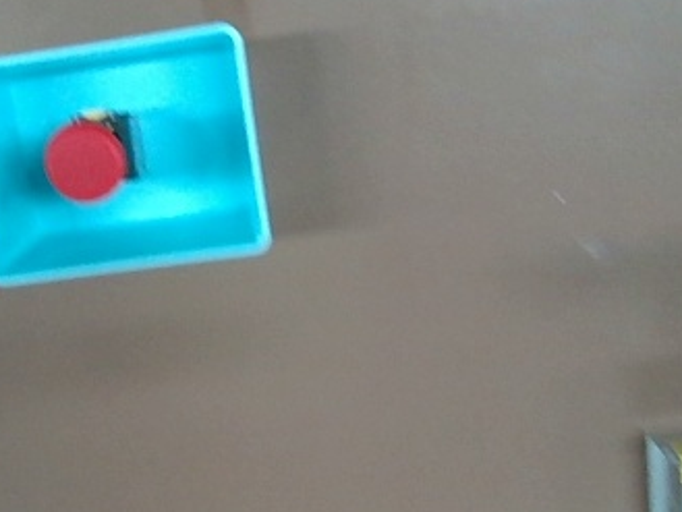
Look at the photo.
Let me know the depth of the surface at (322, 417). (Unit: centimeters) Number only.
49.5
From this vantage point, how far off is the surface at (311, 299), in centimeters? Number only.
47.6
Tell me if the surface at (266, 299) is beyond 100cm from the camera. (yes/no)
no
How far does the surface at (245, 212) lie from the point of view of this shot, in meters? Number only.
0.447
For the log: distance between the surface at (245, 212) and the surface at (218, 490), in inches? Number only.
7.2
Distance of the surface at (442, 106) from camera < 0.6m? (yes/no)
yes
